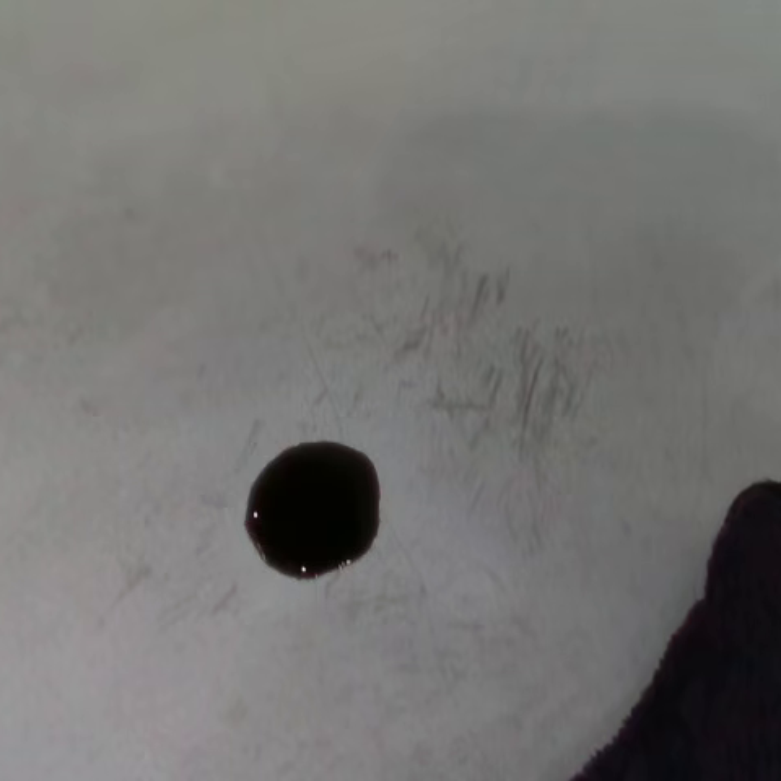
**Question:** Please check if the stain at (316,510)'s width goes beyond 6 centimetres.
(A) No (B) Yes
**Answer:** (A) No

